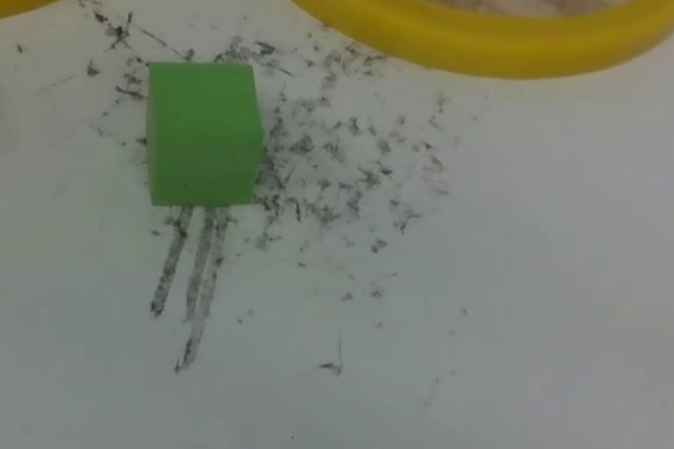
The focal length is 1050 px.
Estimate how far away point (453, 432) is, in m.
0.324
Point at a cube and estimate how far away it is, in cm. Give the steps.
Position in the image: (205, 132)
Edge pixels: (205, 64), (205, 205)
Span in the image = 205 - 64 = 141 px
Physical span ≈ 4.7 cm
Depth = focal length × physical span / span in the image = 1050 × 4.7 / 141 = 35.0 cm
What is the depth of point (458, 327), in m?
0.345
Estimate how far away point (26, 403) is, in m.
0.311
